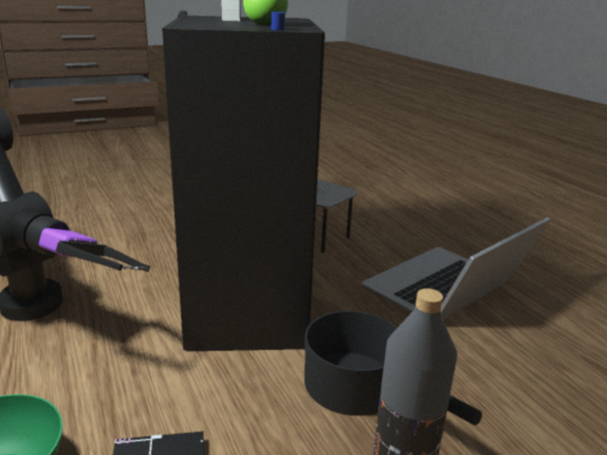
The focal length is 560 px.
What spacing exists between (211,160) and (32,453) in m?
0.512

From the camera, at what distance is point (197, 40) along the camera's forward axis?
0.820 metres

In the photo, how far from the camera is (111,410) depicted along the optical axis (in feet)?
2.968

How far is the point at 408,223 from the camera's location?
163.6 cm

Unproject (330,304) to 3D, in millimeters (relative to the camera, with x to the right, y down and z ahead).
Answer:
(58, 169, 1220)

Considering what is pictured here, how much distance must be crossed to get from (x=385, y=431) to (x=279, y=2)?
65.6 centimetres

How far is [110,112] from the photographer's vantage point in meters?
2.400

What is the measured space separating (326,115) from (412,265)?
1.593 metres

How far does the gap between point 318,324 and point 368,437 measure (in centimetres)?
21.6

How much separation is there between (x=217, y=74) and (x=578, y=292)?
0.980 metres

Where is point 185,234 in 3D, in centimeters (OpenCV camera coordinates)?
(-20.1, 1.2, 94.9)

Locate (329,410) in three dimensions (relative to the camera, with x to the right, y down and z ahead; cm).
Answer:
(4.3, 30.4, 92.6)

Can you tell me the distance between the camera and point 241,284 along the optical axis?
999mm

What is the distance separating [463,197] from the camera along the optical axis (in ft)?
6.060

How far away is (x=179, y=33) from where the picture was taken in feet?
2.668

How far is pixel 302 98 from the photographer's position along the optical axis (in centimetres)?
86.9

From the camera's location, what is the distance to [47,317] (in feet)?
3.715

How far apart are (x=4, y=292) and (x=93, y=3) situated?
1.552 metres
